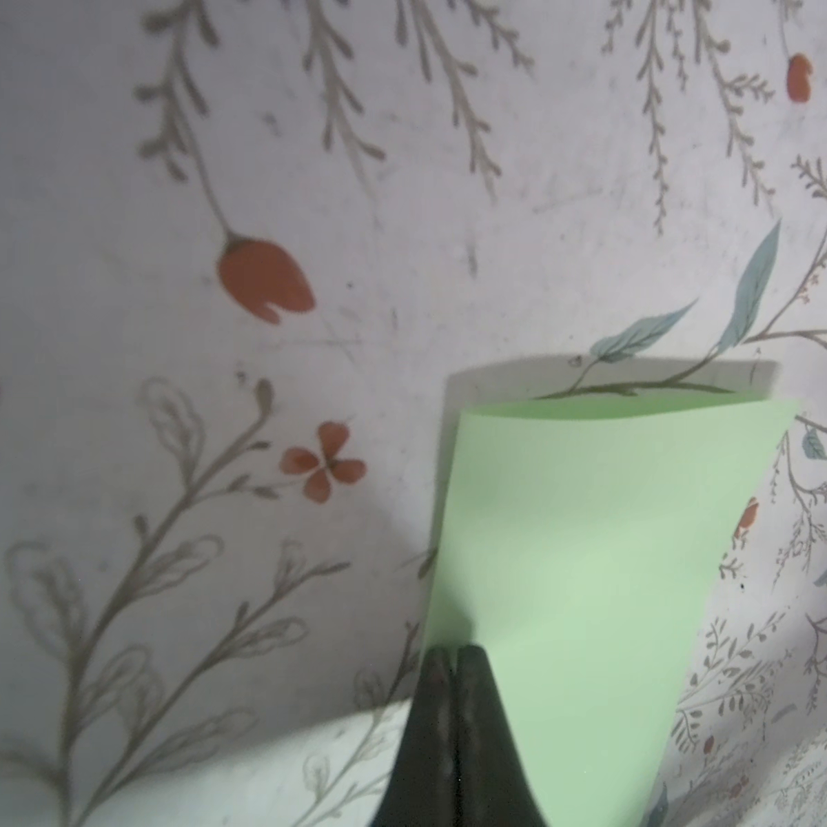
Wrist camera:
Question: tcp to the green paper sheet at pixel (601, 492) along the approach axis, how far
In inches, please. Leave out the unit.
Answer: 0.9

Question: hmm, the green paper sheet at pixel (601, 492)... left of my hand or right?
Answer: right

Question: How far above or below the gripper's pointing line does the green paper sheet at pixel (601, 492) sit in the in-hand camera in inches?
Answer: up 1.0

